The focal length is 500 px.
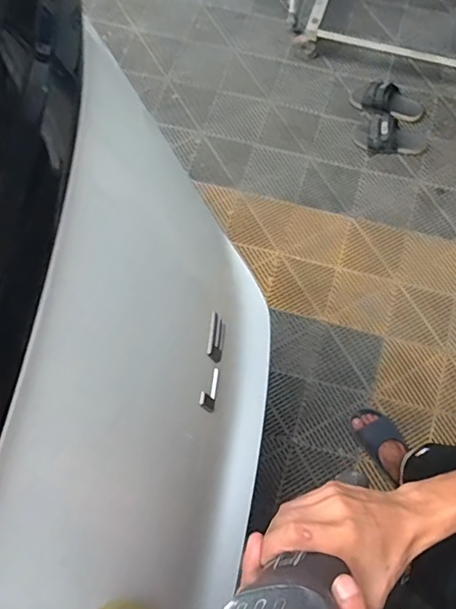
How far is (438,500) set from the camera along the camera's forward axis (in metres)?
0.395

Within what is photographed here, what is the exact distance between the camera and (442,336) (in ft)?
4.694

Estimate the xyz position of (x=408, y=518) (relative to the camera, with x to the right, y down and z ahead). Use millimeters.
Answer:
(154, 183, 387)

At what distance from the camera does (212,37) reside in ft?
6.562

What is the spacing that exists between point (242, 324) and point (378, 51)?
1527 mm

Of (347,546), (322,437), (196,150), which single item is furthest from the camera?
(196,150)

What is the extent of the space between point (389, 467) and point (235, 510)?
0.829m

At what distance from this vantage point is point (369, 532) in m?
0.365

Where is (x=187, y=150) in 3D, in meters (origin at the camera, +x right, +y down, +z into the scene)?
(-0.114, -0.496, 1.796)

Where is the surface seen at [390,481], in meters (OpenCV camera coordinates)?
(0.442, 0.481, 1.251)

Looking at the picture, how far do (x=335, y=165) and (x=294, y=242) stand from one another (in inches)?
12.29

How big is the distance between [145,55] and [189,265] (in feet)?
5.414

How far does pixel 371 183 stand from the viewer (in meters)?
1.671

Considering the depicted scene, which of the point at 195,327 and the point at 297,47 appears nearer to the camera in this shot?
the point at 195,327

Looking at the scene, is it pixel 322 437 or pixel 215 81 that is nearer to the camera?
pixel 322 437

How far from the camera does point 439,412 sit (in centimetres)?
133.6

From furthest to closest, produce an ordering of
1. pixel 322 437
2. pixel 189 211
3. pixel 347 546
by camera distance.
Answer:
pixel 322 437
pixel 189 211
pixel 347 546

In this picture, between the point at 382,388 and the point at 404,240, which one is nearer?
the point at 382,388

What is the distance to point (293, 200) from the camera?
5.601 feet

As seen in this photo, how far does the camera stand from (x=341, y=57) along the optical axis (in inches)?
71.71

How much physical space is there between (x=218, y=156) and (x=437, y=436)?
3.778ft

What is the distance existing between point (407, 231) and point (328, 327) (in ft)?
1.391

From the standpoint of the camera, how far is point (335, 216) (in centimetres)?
165.7
